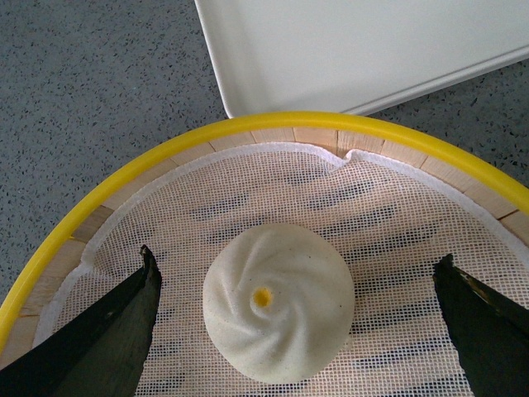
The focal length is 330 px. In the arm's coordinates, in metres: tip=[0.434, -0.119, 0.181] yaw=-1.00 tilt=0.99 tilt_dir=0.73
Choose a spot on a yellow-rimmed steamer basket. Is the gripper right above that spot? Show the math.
Yellow-rimmed steamer basket: pixel (500, 198)
Where the gripper would land: (297, 280)
Offset right in the picture ≈ 0.068 m
Offset up in the picture ≈ 0.025 m
Picture right, in the arm's axes = (cos(yaw), sin(yaw)) = (cos(-1.00), sin(-1.00)) = (0.540, -0.841)
Picture up, in the arm's axes = (-sin(yaw), cos(yaw)) = (0.841, 0.540)
Move = offset right · picture right + offset up · picture up = 0.068 · (0.540, -0.841) + 0.025 · (0.841, 0.540) = (0.058, -0.044) m
New position = tip + move = (0.434, -0.119) + (0.058, -0.044) = (0.492, -0.163) m
Length of the move = √(0.058² + (-0.044)²) = 0.073 m
Lined up (within 0.02 m)? 0.073 ≥ 0.02, so no
